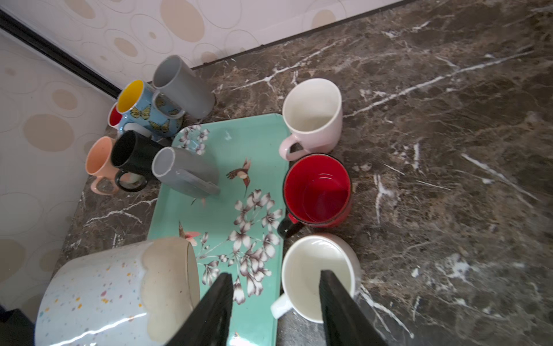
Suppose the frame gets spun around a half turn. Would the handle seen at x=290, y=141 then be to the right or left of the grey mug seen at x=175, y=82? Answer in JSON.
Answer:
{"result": "left"}
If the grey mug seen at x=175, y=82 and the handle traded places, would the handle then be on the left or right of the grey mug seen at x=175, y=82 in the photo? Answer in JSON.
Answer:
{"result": "left"}
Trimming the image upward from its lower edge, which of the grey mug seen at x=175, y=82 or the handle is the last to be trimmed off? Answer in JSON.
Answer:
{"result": "the grey mug"}
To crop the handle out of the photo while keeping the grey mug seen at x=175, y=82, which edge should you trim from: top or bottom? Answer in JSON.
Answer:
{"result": "bottom"}
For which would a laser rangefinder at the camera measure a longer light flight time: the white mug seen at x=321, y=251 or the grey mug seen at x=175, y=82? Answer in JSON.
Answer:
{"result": "the grey mug"}
